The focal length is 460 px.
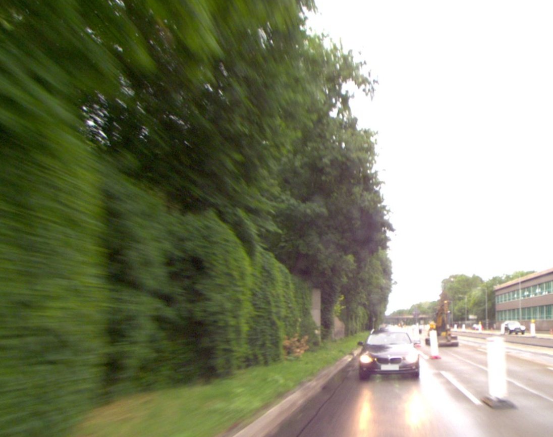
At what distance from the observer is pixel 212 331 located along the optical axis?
11770mm

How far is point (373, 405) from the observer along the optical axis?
886cm

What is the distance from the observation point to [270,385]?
10.7 m

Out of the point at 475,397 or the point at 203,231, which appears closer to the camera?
the point at 475,397

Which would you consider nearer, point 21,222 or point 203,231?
point 21,222

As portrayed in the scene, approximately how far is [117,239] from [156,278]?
1428mm

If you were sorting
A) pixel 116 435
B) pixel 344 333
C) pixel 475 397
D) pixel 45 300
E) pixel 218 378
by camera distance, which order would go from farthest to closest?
pixel 344 333
pixel 218 378
pixel 475 397
pixel 116 435
pixel 45 300

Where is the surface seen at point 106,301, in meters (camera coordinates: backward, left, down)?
(-8.60, 2.75, 1.46)

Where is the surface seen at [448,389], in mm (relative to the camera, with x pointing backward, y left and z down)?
(-10331, -4234, 4141)

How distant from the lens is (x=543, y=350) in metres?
21.0

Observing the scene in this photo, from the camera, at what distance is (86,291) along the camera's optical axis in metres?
7.05

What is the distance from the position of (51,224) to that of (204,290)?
229 inches

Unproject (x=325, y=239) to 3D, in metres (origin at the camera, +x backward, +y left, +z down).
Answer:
(-27.81, -3.04, 1.23)

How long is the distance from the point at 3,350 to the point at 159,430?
244cm

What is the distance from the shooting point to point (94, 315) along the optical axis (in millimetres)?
7344

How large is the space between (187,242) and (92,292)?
508 cm

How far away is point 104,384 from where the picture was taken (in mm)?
8724

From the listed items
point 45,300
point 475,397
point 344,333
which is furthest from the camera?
point 344,333

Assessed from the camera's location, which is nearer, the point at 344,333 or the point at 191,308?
the point at 191,308

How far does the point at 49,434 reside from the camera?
19.4 ft

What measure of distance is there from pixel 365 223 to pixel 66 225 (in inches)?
895

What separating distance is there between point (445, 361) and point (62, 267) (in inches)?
622

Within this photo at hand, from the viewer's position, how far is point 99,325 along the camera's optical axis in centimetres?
789
